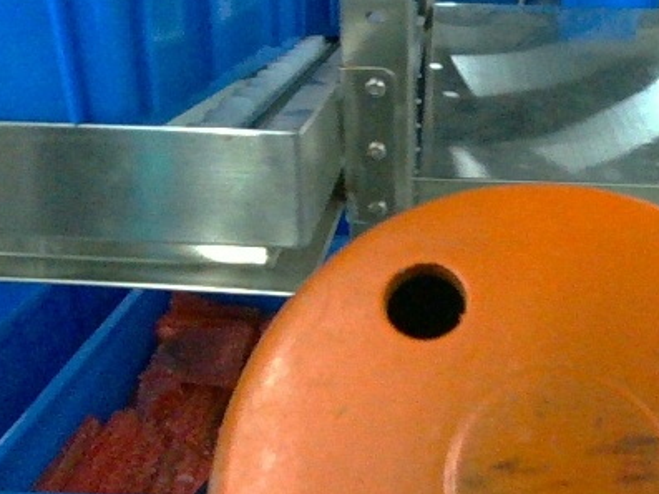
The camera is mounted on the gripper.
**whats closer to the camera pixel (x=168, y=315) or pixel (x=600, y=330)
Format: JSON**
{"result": "pixel (x=600, y=330)"}

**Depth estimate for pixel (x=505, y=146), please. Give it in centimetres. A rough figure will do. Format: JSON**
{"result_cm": 64}

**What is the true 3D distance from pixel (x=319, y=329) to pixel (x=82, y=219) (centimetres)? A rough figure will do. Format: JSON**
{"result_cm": 34}

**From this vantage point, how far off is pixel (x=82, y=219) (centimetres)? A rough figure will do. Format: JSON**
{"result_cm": 39}

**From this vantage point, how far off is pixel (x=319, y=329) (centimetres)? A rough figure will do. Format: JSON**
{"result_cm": 8}

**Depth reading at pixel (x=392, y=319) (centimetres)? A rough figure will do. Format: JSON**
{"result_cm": 8}

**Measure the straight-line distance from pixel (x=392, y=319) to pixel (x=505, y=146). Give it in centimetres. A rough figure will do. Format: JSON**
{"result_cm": 58}

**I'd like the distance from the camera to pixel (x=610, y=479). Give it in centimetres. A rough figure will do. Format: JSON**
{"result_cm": 7}

